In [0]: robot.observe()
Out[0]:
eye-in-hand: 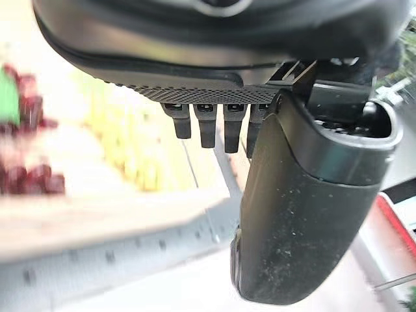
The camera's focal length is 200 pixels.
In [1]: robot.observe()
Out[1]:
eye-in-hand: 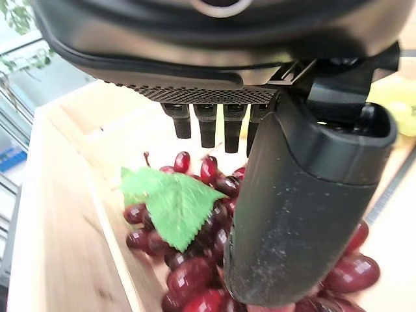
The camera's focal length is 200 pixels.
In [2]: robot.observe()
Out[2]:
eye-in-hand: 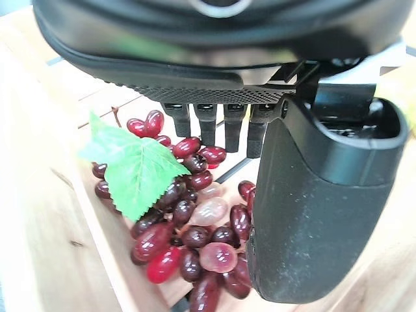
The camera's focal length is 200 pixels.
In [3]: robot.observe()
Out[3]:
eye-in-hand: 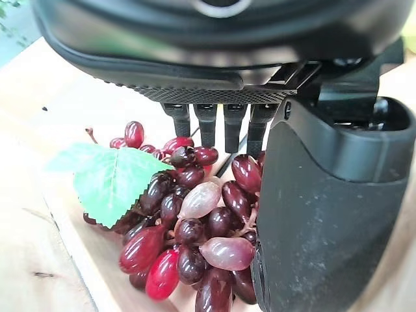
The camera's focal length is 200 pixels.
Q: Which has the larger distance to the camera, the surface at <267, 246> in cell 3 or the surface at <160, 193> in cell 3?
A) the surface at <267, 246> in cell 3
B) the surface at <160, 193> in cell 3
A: B
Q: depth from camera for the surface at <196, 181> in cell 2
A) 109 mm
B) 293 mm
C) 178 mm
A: C
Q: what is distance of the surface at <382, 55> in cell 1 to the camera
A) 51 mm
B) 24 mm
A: A
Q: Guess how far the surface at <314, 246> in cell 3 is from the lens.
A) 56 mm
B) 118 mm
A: A
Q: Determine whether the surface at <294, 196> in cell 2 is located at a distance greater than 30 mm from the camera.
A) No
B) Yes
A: B
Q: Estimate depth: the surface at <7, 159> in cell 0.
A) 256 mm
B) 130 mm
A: A
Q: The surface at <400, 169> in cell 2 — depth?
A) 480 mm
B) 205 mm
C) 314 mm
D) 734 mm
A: B
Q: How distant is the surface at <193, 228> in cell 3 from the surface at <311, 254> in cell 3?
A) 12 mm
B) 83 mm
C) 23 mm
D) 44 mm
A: B
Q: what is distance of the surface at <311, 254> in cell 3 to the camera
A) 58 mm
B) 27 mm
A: A
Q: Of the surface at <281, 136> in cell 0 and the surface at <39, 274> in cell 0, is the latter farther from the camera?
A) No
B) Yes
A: B
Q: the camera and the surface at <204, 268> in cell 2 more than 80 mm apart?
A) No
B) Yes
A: B
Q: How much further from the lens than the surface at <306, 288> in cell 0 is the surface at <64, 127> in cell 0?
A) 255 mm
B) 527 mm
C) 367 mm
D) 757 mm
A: A
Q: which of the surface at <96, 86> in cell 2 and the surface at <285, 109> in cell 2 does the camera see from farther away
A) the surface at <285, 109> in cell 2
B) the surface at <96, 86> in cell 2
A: B
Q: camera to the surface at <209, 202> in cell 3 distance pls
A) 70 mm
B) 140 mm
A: B
